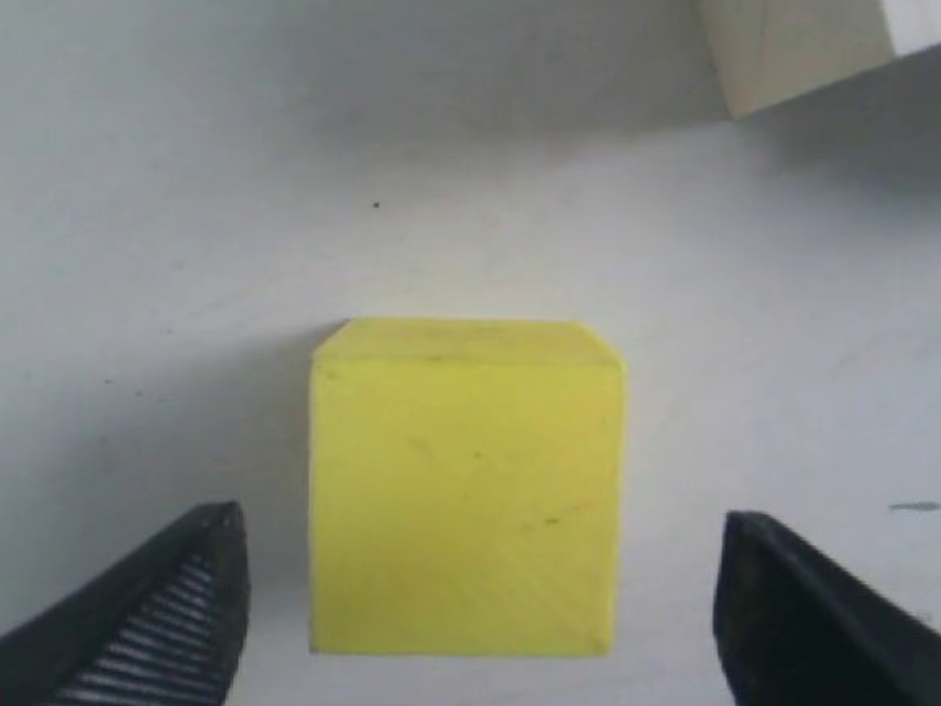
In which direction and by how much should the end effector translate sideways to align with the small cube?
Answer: 0.4 cm left.
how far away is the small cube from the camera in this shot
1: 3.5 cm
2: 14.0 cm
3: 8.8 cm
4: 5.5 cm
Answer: 2: 14.0 cm
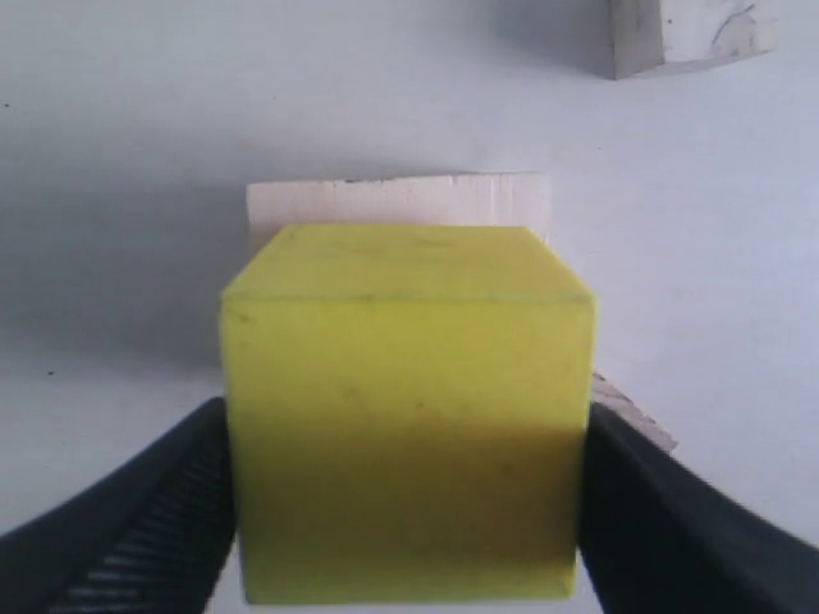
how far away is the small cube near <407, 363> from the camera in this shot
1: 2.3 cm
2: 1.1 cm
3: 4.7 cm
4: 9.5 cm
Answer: 4: 9.5 cm
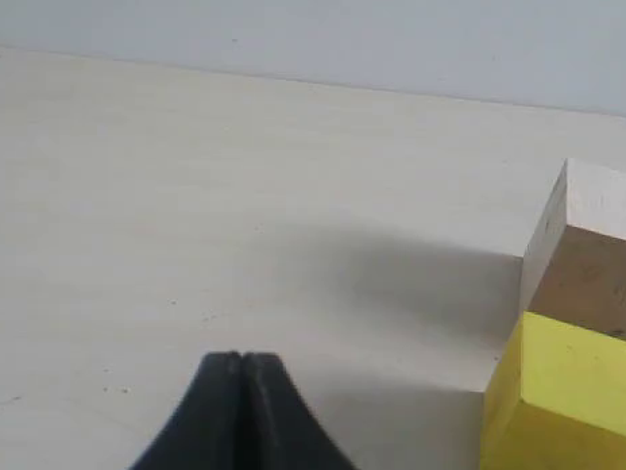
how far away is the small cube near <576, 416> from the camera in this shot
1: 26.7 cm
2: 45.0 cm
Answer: 1: 26.7 cm
